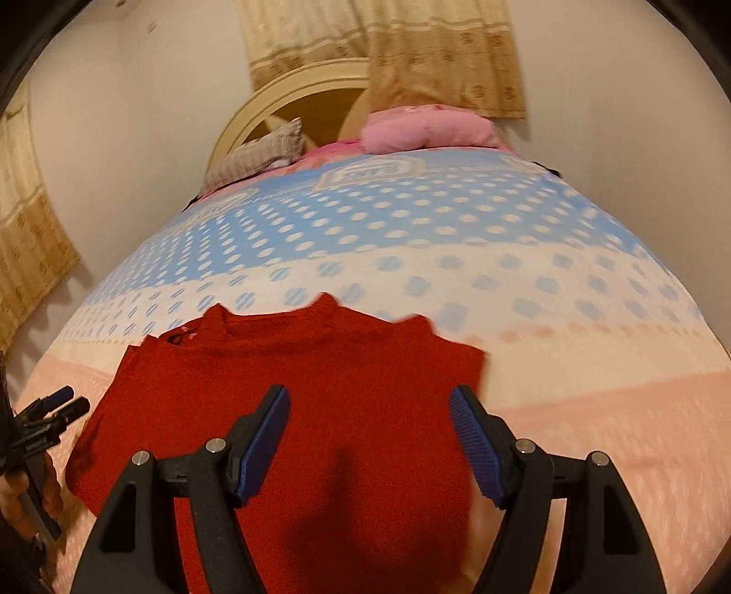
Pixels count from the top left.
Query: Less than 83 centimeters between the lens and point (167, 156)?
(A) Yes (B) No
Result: B
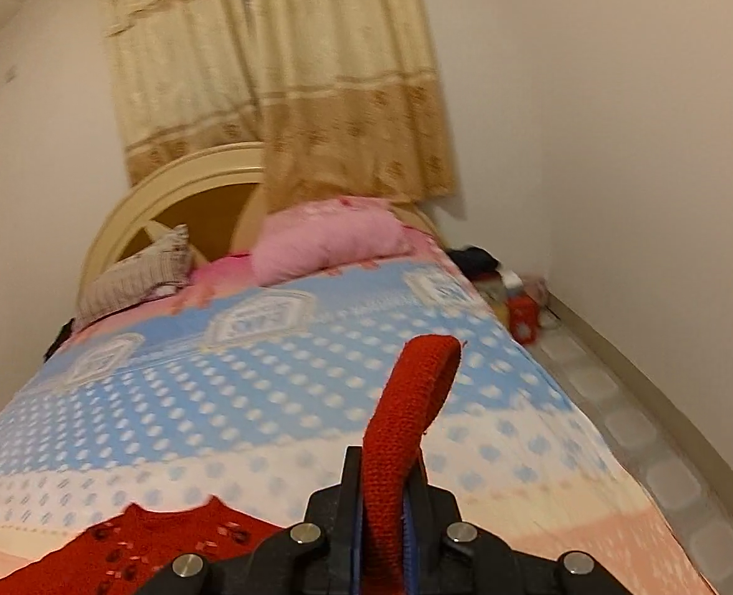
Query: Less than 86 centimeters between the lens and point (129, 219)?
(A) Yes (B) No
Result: B
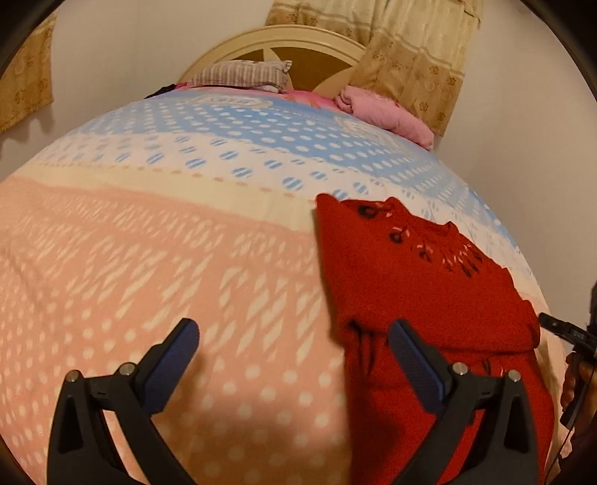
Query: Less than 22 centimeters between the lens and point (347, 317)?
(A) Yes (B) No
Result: A
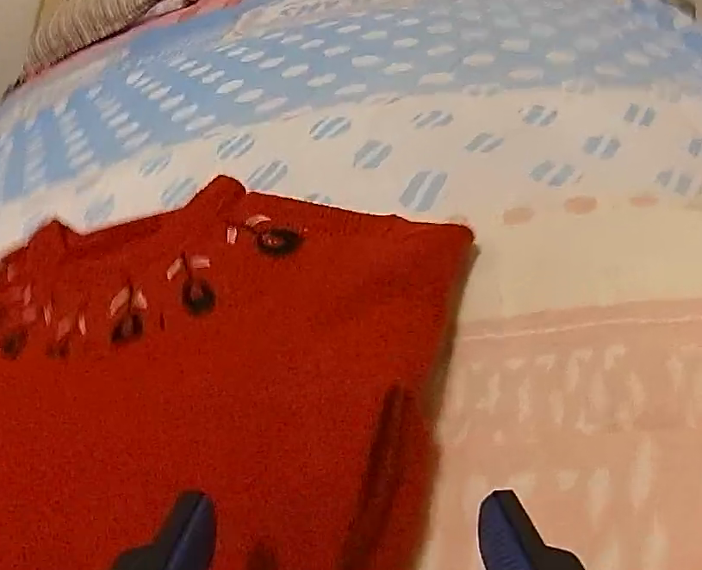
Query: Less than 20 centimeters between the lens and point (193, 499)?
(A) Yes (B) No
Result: A
